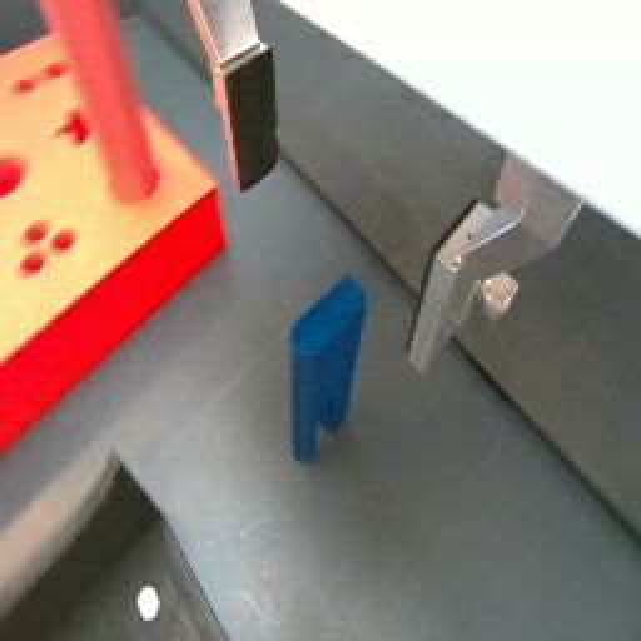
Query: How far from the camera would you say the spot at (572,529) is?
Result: ~23.5 centimetres.
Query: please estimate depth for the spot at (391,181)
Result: ~30.6 centimetres.
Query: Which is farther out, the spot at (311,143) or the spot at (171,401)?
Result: The spot at (311,143).
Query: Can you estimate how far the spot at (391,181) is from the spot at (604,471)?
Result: ~20.3 centimetres.
